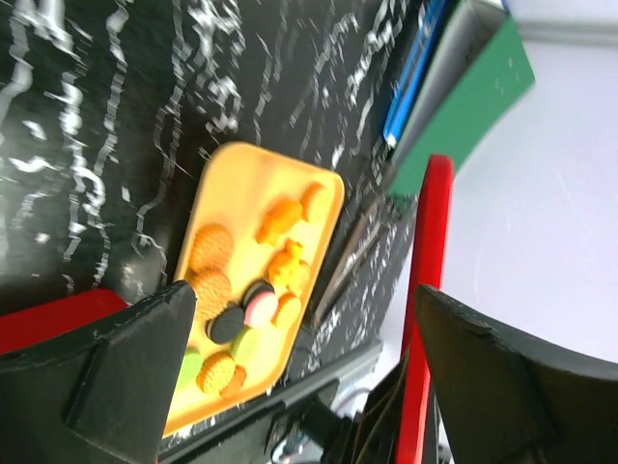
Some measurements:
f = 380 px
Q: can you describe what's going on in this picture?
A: a gripper with red fingers is over a black surface with white marble-like veins. a yellow tray on it holds a bunch of small pieces that look like cookies or toy food. there's also something green and something blue near the top, next to a pale wall or surface.
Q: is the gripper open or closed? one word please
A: open
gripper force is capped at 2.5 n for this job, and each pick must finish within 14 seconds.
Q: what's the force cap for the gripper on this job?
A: 2.5 n
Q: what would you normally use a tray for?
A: holding or carrying things
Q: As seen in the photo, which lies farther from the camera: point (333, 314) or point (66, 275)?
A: point (333, 314)
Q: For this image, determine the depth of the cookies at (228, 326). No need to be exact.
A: 16 inches
